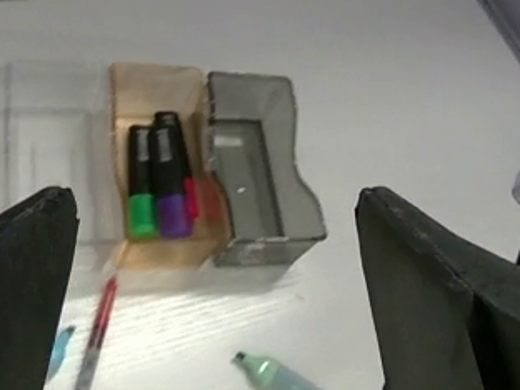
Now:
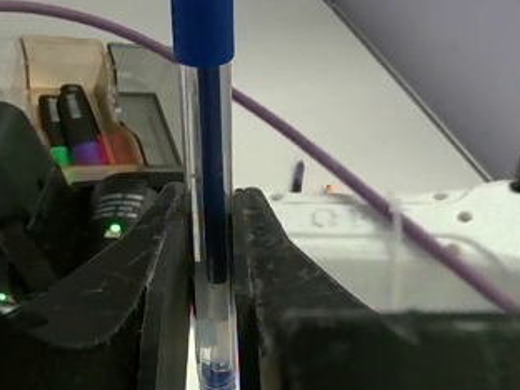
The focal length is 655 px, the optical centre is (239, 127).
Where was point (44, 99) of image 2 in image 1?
[134, 130]
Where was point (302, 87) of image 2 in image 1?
[433, 111]
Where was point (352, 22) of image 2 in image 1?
[505, 22]
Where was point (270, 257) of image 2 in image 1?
on the gripper
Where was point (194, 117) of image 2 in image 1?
moved
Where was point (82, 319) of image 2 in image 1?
on the gripper
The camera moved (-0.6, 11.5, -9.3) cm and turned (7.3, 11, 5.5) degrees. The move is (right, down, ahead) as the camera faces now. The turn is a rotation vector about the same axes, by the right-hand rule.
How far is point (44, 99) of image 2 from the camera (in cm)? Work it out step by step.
In image 1: (134, 130)
Lens distortion: small
Corrected for the turn = (134, 130) rotated by (-7.3, -11, -5.5) degrees = (2, 233)
Shift in y = 233 - 99 = 134 px
Pixels from centre = 233 - 127 = 106 px
Depth = (focal length * move down - pixels from centre * move ahead) / shift = (655 * 11.5 - 106 * (-9.3)) / 134 = (7532.5 - (-985.8)) / 134 = 8518.3 / 134 = 63.6 cm
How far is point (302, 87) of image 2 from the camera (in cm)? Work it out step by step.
In image 1: (433, 111)
Lens distortion: small
Corrected for the turn = (433, 111) rotated by (-7.3, -11, -5.5) degrees = (304, 182)
Shift in y = 182 - 87 = 95 px
Pixels from centre = 182 - 127 = 55 px
Depth = (focal length * move down - pixels from centre * move ahead) / shift = (655 * 11.5 - 55 * (-9.3)) / 95 = (7532.5 - (-511.5)) / 95 = 8044 / 95 = 84.7 cm
